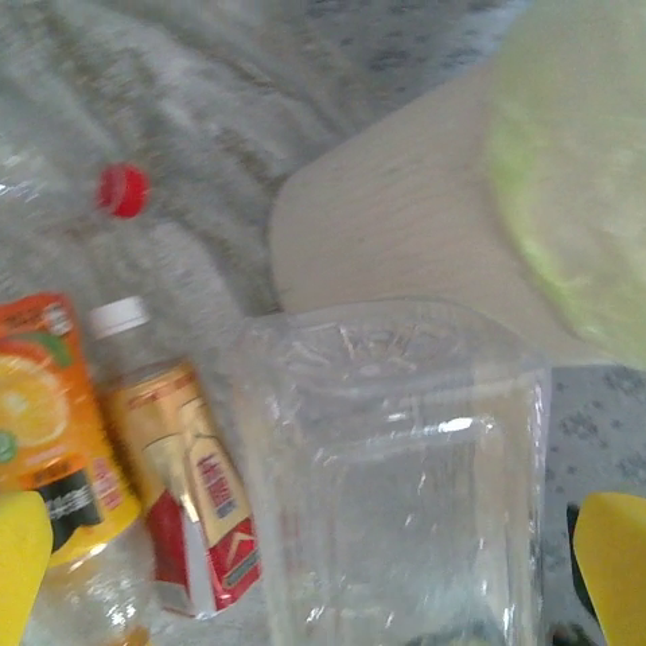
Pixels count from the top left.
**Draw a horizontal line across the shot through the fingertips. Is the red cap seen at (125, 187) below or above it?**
In the shot, the red cap seen at (125, 187) is above the fingertips.

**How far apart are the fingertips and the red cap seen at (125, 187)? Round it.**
About 10 inches straight-line.

